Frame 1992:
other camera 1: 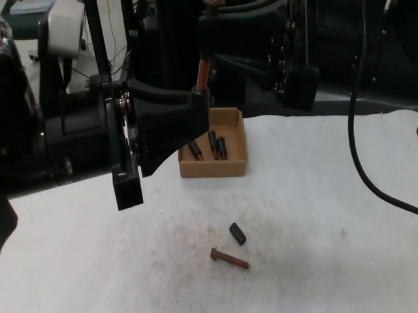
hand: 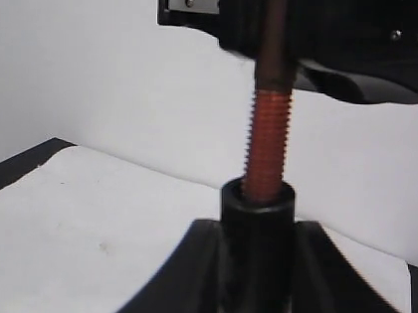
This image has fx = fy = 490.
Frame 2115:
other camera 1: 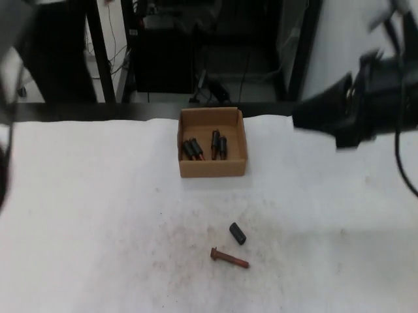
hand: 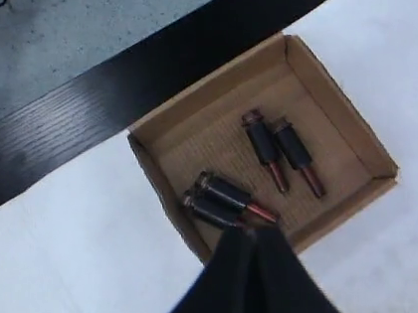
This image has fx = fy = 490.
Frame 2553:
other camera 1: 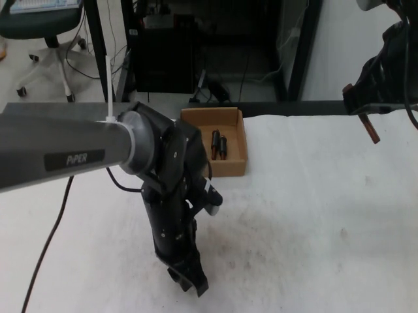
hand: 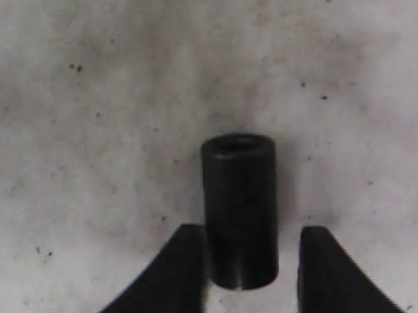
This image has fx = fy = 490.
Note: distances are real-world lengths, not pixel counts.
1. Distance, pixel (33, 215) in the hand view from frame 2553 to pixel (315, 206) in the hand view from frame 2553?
2.8 inches
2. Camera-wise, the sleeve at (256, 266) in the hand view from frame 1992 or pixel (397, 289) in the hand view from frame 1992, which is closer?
the sleeve at (256, 266) in the hand view from frame 1992
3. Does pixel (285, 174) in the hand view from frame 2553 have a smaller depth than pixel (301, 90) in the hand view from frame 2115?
yes
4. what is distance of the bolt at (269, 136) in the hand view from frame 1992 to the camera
4.3 inches
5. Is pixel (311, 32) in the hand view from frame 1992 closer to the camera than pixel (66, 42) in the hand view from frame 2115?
yes
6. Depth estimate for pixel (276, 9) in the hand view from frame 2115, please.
17.4 inches
